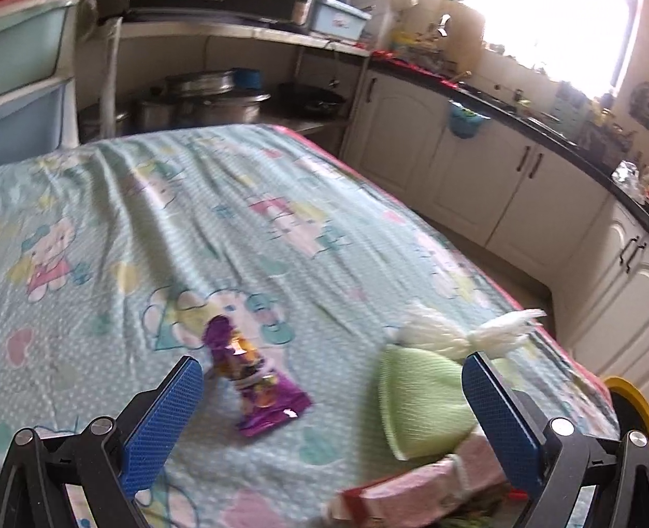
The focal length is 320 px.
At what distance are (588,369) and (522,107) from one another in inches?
51.78

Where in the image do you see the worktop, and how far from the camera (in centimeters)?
(277, 233), 32.9 centimeters

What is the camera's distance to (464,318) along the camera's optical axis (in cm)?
30.1

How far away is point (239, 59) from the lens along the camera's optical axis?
3.600 ft

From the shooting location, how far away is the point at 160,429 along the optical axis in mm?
73

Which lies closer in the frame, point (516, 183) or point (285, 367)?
point (285, 367)

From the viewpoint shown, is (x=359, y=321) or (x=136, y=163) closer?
(x=359, y=321)

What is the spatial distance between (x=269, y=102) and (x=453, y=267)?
124.2cm

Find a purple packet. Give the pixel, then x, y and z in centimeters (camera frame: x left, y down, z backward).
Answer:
(254,379), at (4.0, 6.6, -17.1)

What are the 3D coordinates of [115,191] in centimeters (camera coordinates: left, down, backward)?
(25.1, -8.9, -31.9)

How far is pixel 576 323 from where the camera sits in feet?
3.034

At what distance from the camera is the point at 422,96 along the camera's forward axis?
122.8 centimetres

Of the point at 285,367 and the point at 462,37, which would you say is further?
the point at 462,37

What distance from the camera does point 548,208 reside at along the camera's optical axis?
1162mm

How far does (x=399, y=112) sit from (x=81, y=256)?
1399mm

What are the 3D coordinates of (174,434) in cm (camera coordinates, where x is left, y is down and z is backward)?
(4.7, 5.2, -8.1)

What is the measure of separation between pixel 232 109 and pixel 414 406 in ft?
2.817

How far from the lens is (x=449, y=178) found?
4.447ft

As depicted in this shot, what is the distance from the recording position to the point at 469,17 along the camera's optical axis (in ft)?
4.173
